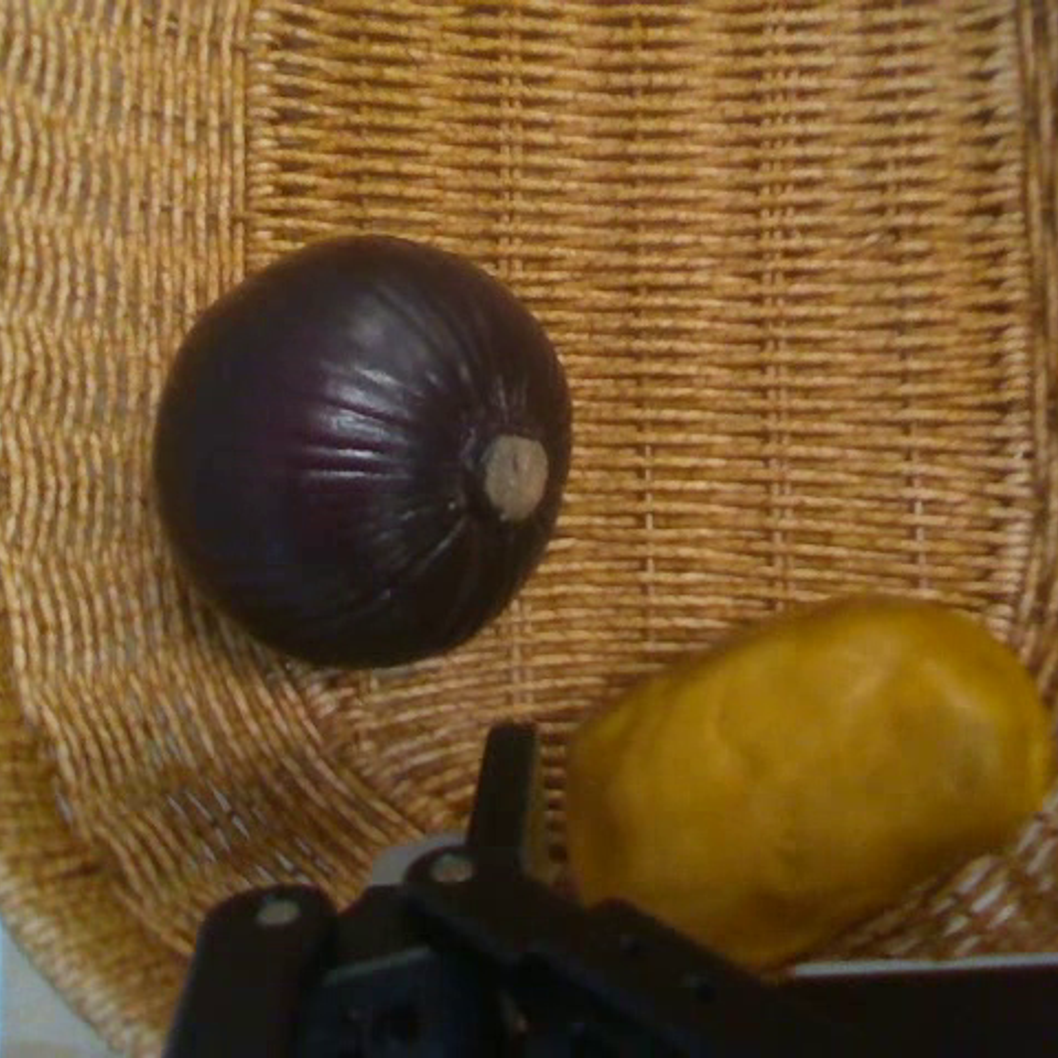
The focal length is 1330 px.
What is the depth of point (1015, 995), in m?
0.11
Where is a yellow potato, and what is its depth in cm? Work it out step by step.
Location: (816, 761)
Edges: (725, 639), (875, 918)
Apparent size = sqrt((875 - 725)^2 + (918 - 639)^2) = 317 px
Actual size ≈ 5.6 cm
Depth = focal length * actual size / apparent size = 1330 * 5.6 / 317 = 23.5 cm
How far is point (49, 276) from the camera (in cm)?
27.5
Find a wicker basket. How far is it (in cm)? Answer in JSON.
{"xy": [102, 730], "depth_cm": 26.7}
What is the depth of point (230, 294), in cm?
24.0
